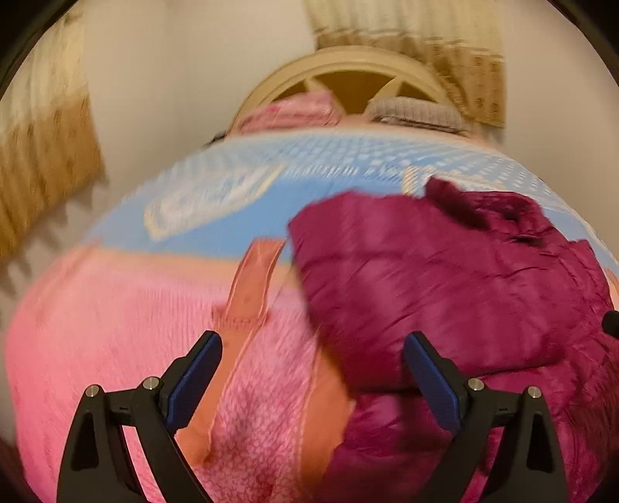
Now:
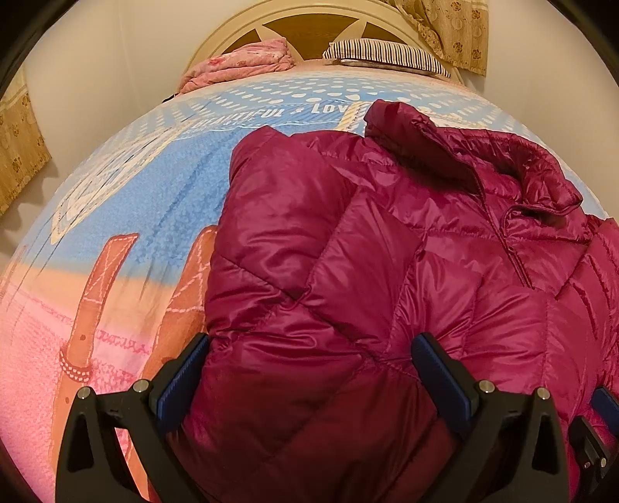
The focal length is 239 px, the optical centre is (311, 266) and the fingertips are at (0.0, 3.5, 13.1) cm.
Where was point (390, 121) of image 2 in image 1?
[440, 193]
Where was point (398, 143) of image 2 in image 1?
[444, 205]
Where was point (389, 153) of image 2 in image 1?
[440, 210]
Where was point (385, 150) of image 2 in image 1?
[438, 209]
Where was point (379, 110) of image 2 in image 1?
[433, 186]
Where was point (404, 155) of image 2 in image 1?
[448, 212]
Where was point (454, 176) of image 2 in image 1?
[475, 223]
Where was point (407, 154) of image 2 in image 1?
[449, 211]
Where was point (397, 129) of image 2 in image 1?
[446, 197]
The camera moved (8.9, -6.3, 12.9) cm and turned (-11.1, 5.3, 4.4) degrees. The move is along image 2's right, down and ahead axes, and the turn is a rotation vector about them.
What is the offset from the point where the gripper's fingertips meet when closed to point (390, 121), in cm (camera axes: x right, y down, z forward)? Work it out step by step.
In image 1: (440, 193)
Lens distortion: too large to triangulate
Depth by eye ~ 15.7 cm
Right of the camera ~ 6.3 cm
Down from the camera ~ -11.6 cm
Offset = (right, down, depth) - fingertips = (6.3, -11.6, 15.7) - (0.0, 3.5, 13.1) = (6.3, -15.1, 2.6) cm
Between the fingers? no
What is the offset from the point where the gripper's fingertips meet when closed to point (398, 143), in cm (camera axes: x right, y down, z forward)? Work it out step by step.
In image 1: (444, 205)
Lens distortion: too large to triangulate
Depth by eye ~ 16.2 cm
Right of the camera ~ 6.9 cm
Down from the camera ~ -9.7 cm
Offset = (right, down, depth) - fingertips = (6.9, -9.7, 16.2) - (0.0, 3.5, 13.1) = (6.9, -13.2, 3.1) cm
Between the fingers? no
